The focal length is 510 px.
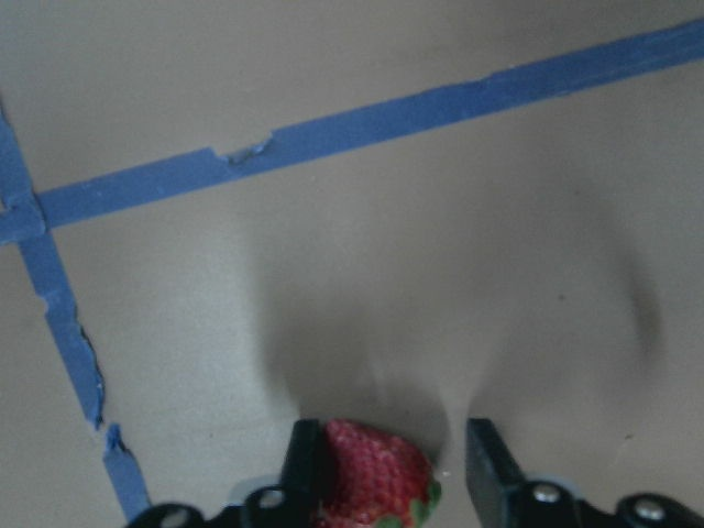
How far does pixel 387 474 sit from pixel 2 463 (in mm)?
116

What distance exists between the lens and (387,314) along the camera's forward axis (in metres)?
0.15

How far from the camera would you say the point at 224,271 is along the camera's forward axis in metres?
0.14

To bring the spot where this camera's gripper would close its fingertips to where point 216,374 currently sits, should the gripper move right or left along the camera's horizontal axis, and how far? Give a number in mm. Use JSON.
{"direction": "left", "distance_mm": 52}

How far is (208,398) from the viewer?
150 millimetres

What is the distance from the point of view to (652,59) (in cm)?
13.3

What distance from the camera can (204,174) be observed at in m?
0.14

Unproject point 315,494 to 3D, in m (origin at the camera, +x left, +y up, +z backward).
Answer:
(0.010, -0.060, -0.134)

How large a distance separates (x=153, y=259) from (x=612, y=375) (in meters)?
0.14

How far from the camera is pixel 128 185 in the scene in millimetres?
137

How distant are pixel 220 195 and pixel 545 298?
9.5cm

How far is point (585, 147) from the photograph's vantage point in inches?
5.41

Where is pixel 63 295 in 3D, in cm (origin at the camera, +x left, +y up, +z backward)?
(8.1, -0.8, -14.3)

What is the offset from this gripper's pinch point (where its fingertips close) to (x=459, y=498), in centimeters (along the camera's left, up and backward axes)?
(-2.1, -1.5, 0.1)

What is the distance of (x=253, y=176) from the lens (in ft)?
0.45

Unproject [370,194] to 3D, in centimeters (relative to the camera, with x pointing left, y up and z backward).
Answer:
(-0.5, 2.0, -13.9)

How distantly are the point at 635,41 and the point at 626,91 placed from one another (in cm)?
1.3

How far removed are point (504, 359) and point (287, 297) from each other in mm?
66

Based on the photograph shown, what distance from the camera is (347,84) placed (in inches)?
5.22

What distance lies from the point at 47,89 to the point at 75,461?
0.11 m

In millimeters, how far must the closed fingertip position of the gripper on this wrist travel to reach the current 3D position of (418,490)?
25
